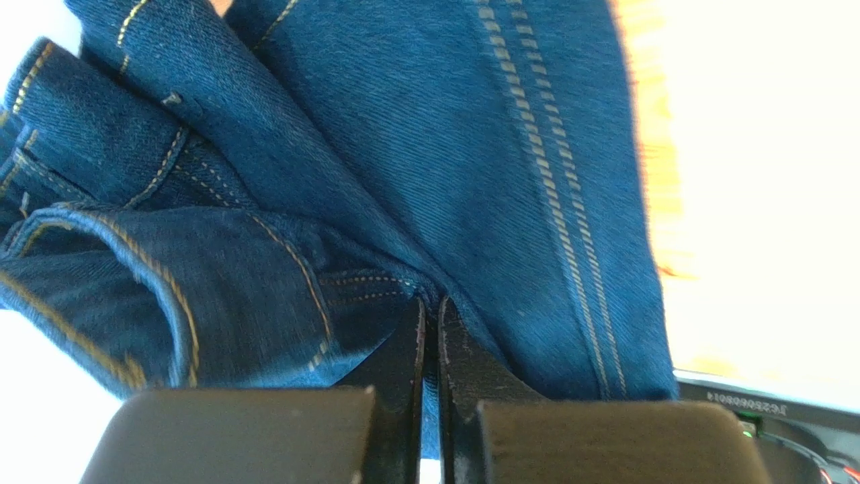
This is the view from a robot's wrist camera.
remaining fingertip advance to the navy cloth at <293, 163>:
1.8 cm
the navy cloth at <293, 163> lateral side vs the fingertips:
left
